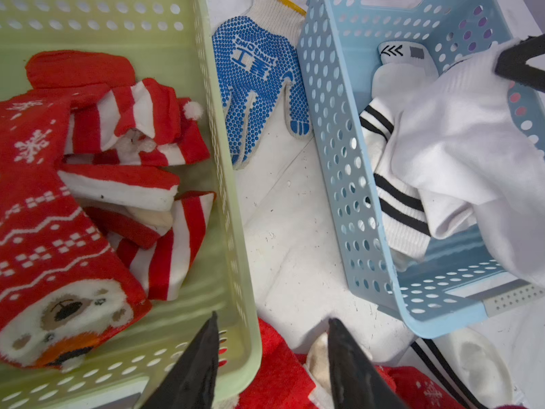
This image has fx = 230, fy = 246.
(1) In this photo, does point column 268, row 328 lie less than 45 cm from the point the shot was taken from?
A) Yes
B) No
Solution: A)
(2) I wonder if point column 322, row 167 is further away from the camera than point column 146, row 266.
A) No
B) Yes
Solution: B)
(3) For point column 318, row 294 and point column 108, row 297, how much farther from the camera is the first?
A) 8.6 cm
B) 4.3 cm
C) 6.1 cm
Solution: C)
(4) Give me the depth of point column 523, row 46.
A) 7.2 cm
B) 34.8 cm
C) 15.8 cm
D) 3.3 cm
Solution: C)
